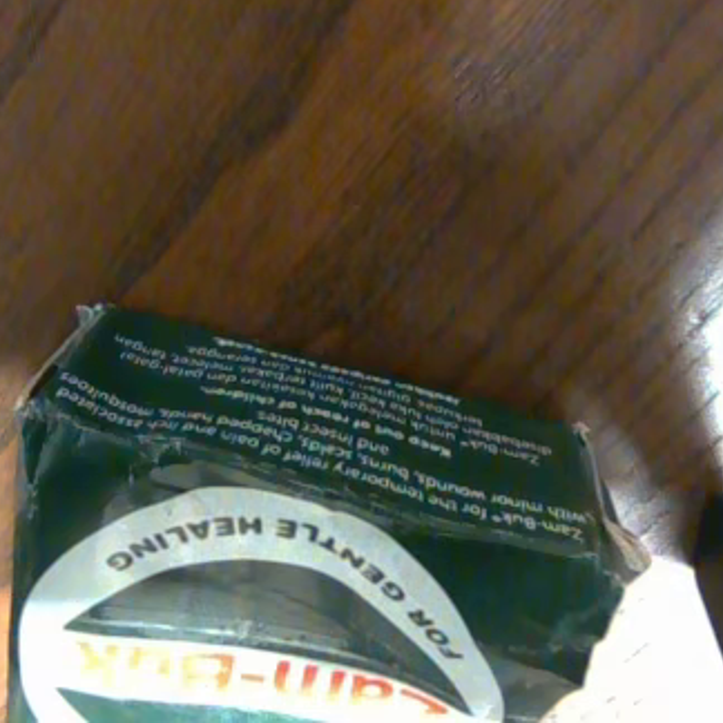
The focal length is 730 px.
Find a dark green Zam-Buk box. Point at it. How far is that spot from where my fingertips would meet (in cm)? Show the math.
Where the fingertips would meet: pixel (304, 584), depth ≈ 9.5 cm
Dark green Zam-Buk box: pixel (320, 545), depth ≈ 7.3 cm
Forward = object depth - fingertip depth = 7.3 - 9.5 = -2.2 cm
Right of the fingertips ≈ 0.2 cm
Down from the fingertips ≈ -1.2 cm
Total distance = sqrt(forward^2 + right^2 + down^2) = sqrt((-2.2)^2 + 0.2^2 + (-1.2)^2) = 2.5 cm
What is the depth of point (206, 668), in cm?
8.1
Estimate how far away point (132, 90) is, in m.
0.080
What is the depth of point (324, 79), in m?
0.077
